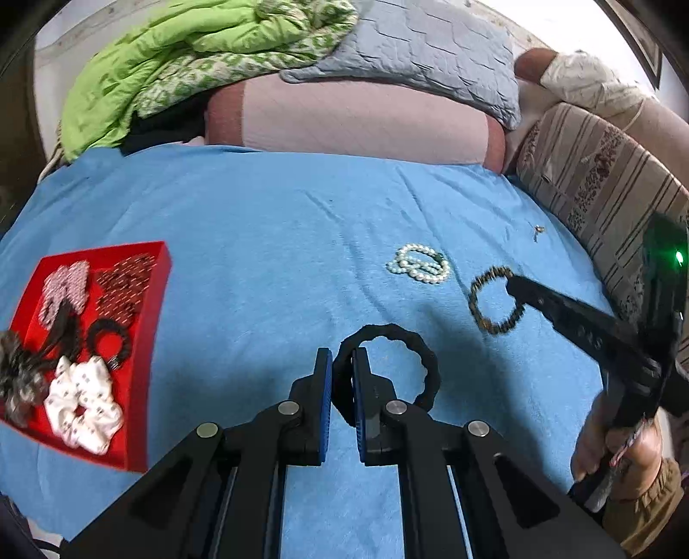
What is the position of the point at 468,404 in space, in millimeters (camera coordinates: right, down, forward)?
(120, 112, 214)

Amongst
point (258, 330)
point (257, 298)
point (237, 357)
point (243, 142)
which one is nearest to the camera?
point (237, 357)

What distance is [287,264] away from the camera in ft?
0.967

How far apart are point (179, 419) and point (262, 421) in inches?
6.16

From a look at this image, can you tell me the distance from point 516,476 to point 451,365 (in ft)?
0.679

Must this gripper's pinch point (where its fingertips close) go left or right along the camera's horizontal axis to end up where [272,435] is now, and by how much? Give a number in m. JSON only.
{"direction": "left", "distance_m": 0.021}

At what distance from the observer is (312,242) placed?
32.5cm

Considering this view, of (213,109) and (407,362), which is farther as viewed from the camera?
(213,109)

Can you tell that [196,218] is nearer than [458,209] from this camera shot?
Yes

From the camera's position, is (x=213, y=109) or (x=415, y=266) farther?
(x=213, y=109)

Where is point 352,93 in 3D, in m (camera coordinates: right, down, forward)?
(0.023, -0.430, 0.476)

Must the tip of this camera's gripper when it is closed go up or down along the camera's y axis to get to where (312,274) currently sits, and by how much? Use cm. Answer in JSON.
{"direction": "up", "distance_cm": 4.8}

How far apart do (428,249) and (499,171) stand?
0.545 metres

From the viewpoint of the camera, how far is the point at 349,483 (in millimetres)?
159

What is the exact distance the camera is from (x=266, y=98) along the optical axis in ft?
1.473

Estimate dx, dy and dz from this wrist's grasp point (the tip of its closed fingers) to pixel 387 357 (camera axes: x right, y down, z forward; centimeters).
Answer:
(4.2, 3.1, 10.8)

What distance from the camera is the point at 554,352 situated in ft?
0.862

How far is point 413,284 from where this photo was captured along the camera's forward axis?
1.001 ft

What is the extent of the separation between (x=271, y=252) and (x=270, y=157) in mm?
287

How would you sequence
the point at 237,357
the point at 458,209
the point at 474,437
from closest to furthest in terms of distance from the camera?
the point at 474,437
the point at 237,357
the point at 458,209

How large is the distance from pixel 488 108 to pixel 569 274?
49.7 cm

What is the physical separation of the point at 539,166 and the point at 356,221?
0.593 meters

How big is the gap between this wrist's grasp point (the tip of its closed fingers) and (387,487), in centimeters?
12.8

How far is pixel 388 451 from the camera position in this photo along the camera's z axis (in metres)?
0.067

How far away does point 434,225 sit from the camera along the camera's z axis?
15.46 inches

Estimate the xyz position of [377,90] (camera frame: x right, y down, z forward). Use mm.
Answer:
(80, -451, 484)

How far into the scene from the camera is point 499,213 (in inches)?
17.98
